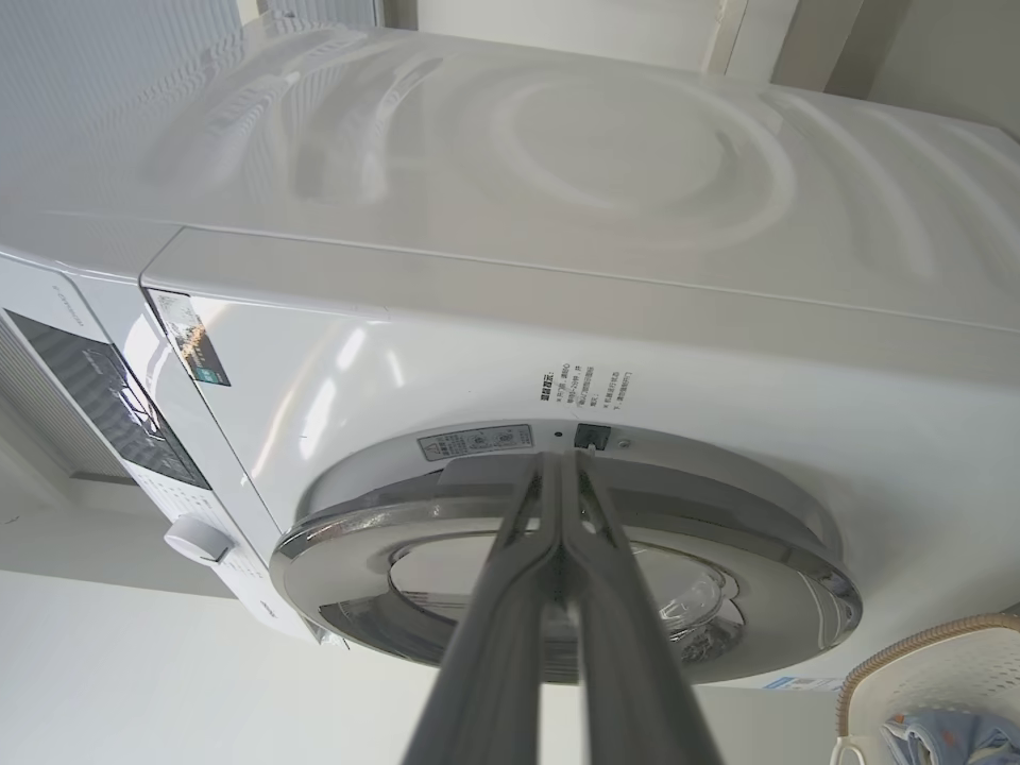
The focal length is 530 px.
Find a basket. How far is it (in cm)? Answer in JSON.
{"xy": [986, 662], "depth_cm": 46.6}
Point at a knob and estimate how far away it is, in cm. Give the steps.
Position in the image: (192, 538)
Opposite edges: (171, 525), (223, 556)
Apparent size = √((223 - 171)² + (556 - 525)²) = 61 px
Real size ≈ 4.9 cm
Distance = focal length × real size / apparent size = 530 × 4.9 / 61 = 42.6 cm
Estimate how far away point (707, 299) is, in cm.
26.0
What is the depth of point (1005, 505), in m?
0.337
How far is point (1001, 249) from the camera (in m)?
0.315
